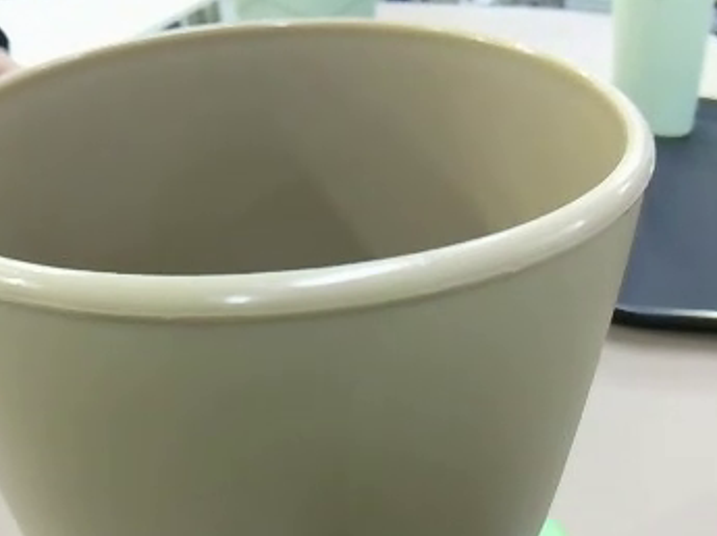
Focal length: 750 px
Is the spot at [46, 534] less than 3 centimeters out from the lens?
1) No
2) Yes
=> 1
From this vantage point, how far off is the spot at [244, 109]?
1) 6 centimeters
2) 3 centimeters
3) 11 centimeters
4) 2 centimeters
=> 3
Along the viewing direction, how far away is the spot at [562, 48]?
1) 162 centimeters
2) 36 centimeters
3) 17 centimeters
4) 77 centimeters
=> 4
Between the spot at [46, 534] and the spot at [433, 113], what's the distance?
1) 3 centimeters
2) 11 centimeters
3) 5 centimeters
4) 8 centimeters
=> 4
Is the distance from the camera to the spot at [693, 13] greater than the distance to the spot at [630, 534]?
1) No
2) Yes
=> 2
